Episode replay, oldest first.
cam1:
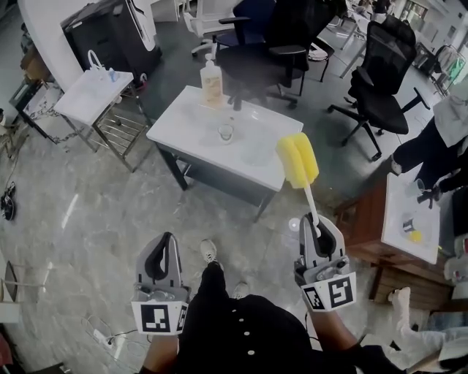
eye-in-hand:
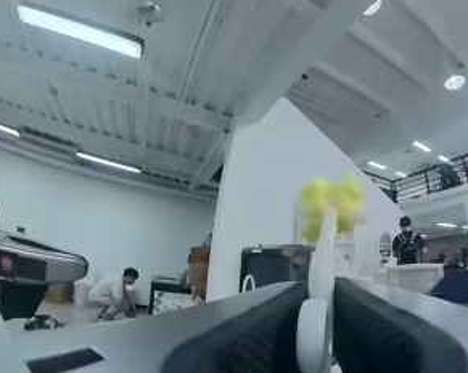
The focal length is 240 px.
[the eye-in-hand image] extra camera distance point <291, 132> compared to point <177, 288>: 0.9 m
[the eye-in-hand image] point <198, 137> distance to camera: 3.8 m
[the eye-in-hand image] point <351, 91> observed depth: 6.1 m
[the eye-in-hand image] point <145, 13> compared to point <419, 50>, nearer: point <145, 13>
